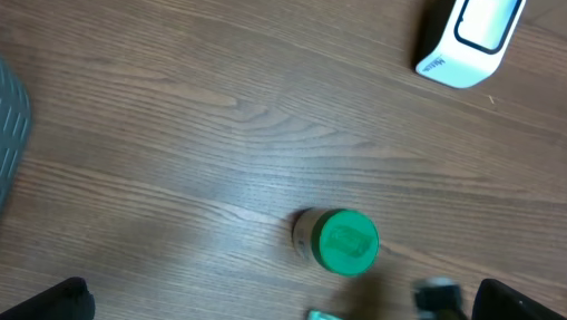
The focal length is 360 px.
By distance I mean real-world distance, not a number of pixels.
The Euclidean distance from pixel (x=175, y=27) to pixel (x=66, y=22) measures 0.116 m.
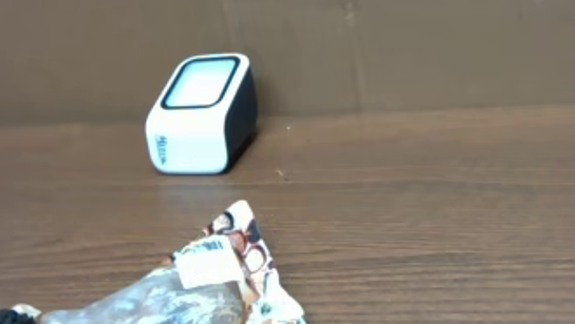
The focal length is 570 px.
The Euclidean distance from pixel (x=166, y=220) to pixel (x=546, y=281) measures 0.317 m.
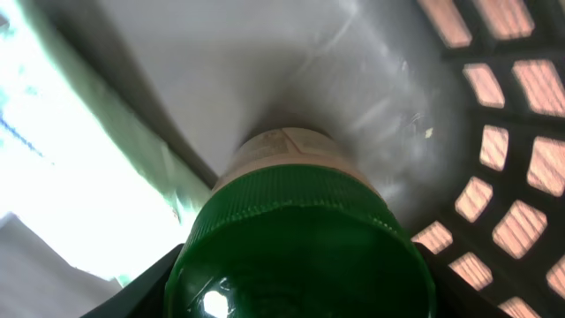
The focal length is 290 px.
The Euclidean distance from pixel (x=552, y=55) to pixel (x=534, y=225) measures 0.061 m.
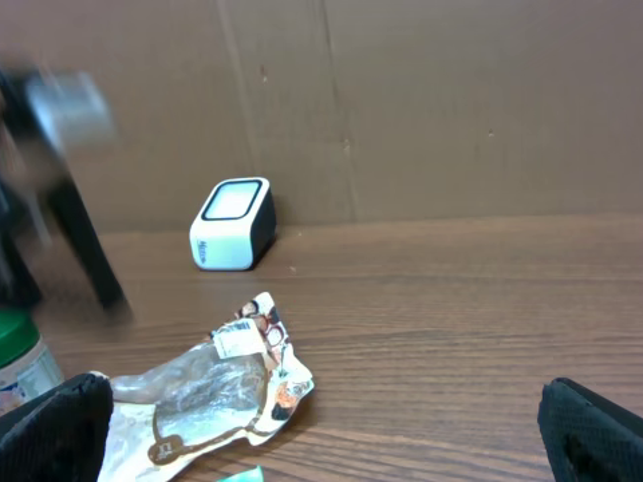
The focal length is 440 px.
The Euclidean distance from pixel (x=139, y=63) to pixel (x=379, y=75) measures 0.362 m.
